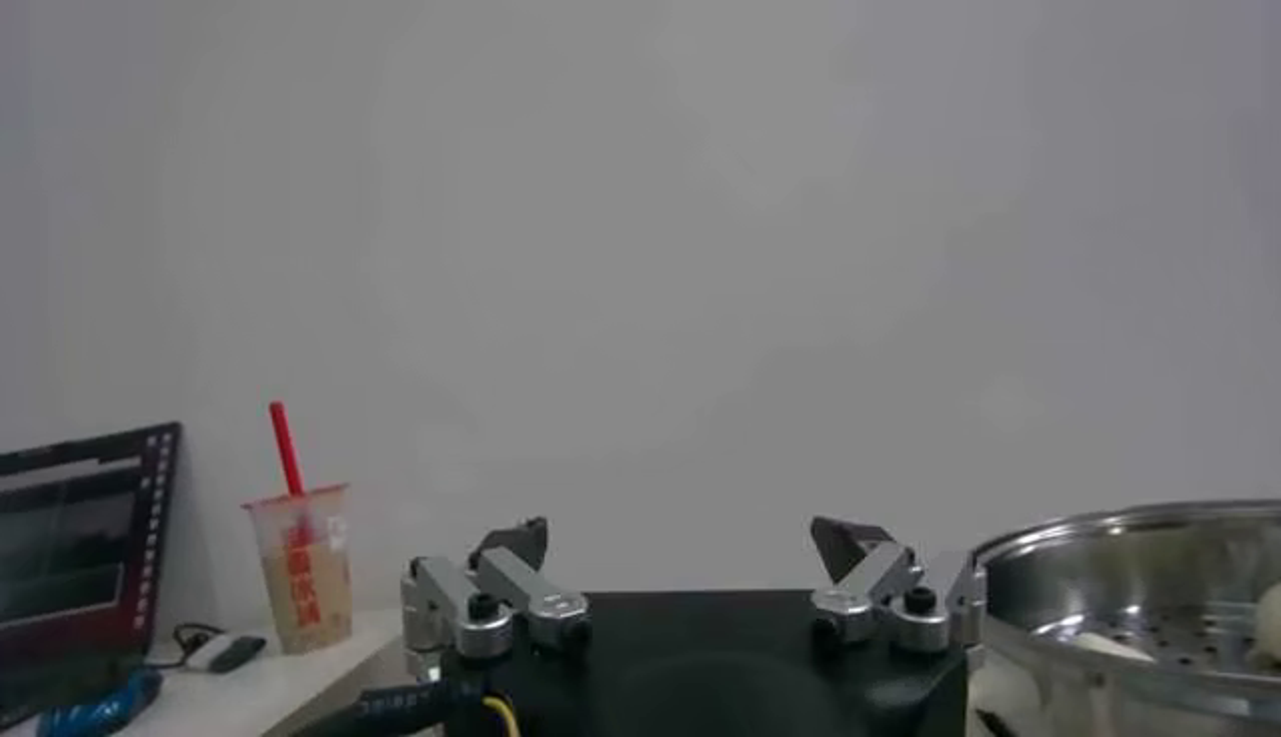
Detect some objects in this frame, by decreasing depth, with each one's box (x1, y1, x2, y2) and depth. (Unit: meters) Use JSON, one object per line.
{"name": "black monitor", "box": [0, 423, 180, 685], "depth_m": 0.713}
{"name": "plastic drink cup", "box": [244, 485, 352, 653], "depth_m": 0.574}
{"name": "stainless steel steamer pot", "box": [977, 501, 1281, 737], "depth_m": 0.464}

